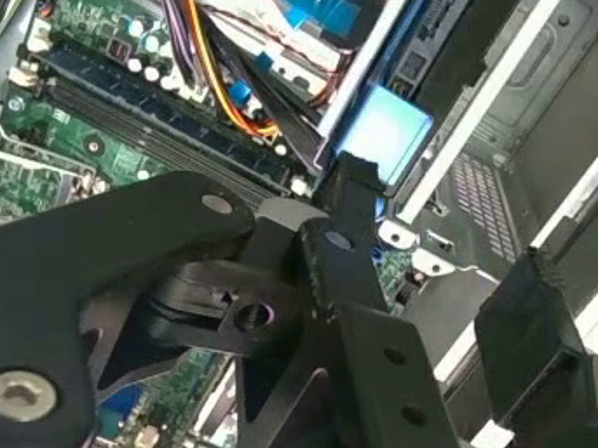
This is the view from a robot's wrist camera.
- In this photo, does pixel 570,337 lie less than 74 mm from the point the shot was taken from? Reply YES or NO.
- NO
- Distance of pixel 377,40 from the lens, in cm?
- 22.1 cm
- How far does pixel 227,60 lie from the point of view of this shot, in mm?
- 316 mm
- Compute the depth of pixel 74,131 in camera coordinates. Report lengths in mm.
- 394 mm
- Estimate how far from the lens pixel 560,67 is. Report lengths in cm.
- 35.0 cm
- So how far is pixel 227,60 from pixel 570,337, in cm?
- 22.9 cm
